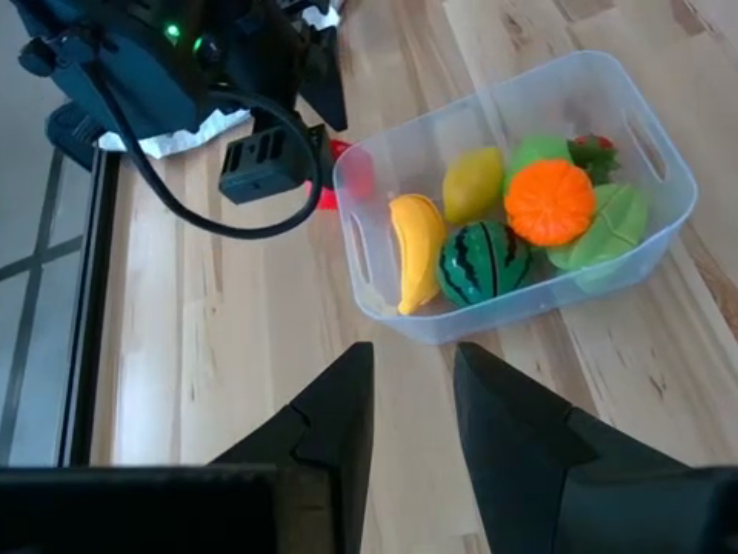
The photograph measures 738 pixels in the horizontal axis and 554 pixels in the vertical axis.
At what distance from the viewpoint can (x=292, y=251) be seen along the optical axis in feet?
1.45

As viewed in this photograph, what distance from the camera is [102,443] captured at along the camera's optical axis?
427 millimetres

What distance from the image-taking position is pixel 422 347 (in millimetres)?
351

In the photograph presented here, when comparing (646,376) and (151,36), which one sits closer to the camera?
(151,36)

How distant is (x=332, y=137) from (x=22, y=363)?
1.93 m

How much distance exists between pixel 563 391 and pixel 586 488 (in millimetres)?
283

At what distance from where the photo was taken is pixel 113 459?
1.364 feet

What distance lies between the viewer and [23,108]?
2662 mm

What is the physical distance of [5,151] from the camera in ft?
8.37

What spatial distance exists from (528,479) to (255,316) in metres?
0.38

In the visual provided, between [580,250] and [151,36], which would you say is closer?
[151,36]

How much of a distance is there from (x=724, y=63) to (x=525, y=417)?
16.78 inches

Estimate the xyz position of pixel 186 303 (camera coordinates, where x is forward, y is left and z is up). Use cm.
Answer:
(46.2, 16.8, -2.5)

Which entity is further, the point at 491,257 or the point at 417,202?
the point at 417,202

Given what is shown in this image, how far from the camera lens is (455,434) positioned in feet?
1.06

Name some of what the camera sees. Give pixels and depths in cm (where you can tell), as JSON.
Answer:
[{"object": "clear tupperware", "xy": [651, 146]}, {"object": "banana", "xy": [415, 246], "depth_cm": 34.5}, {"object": "lemon", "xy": [474, 182], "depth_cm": 35.3}, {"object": "watermelon", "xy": [485, 262], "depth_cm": 31.6}]

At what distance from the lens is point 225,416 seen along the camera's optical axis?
38.8 cm

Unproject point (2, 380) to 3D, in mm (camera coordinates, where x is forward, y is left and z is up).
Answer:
(1871, 1376, -390)
